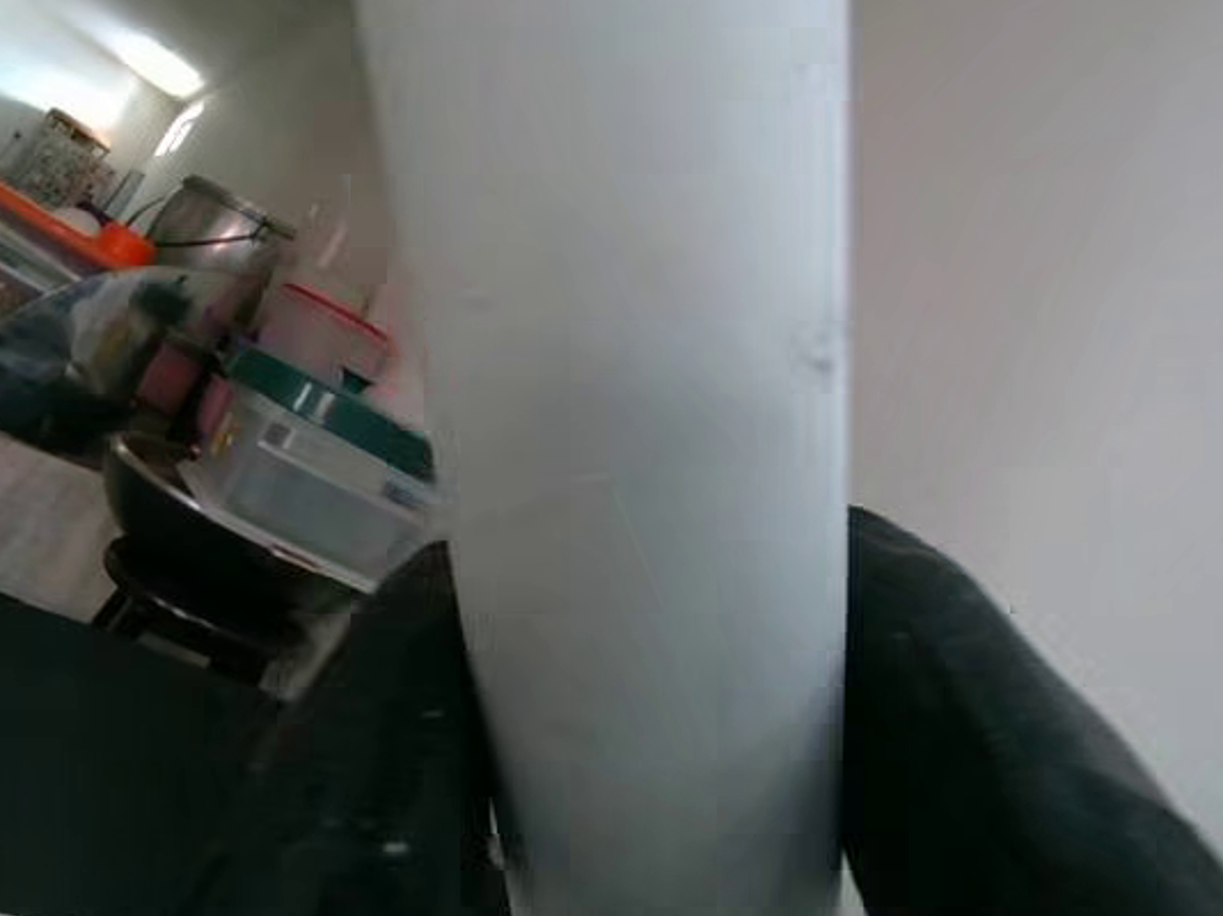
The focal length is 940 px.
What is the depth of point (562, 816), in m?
0.071
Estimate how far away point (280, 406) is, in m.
1.105
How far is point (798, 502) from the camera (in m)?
0.064
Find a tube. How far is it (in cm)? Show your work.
Pixel: (614, 454)
Endpoints: (434, 430), (846, 430)
Size in the image = 846 − 434 = 412 px
Actual size ≈ 2.9 cm
Depth = focal length × actual size ÷ size in the image = 940 × 2.9 ÷ 412 = 6.6 cm
